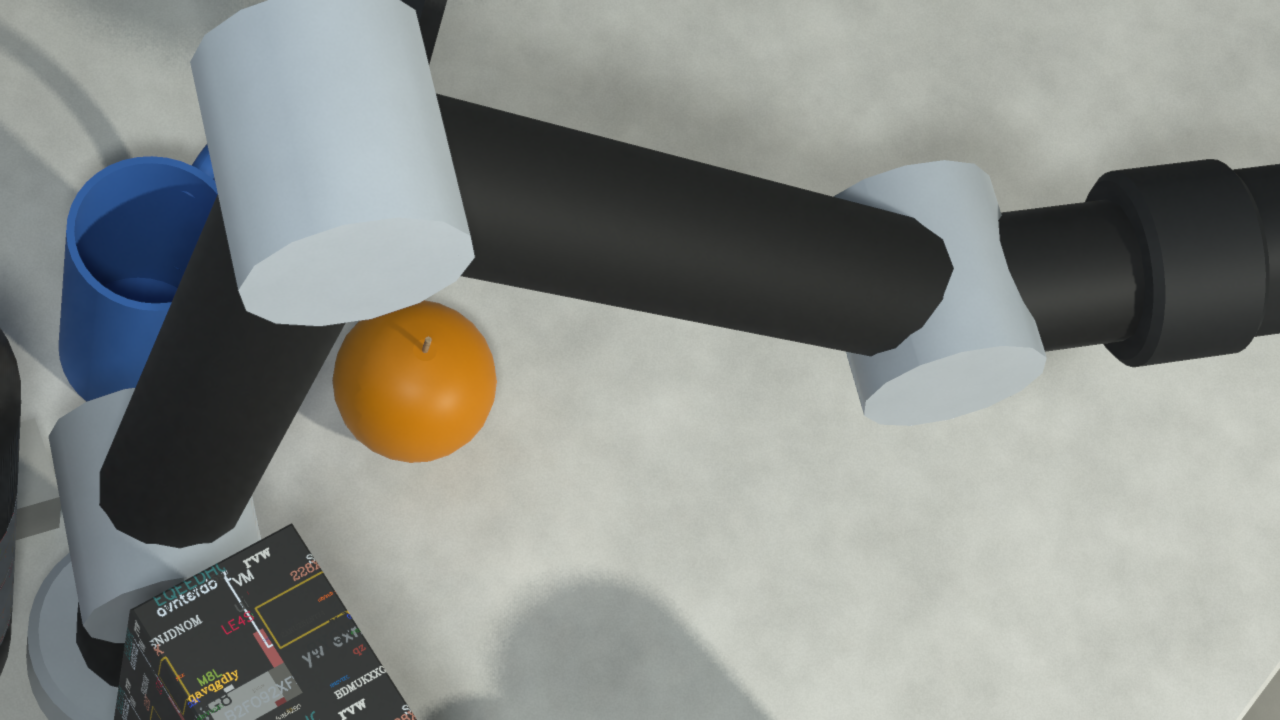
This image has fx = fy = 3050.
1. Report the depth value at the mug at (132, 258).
1.2 metres.
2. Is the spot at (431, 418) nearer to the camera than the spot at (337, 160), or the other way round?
The spot at (337, 160) is nearer.
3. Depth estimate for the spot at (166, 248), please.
About 1.2 metres.
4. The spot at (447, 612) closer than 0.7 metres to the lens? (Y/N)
N
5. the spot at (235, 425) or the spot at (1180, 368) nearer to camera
The spot at (235, 425) is closer.
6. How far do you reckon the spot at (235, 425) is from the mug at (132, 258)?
It's about 0.3 metres.
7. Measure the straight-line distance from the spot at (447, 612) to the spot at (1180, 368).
Just about 0.3 metres.
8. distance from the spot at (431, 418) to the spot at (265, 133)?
Straight line: 0.4 metres.
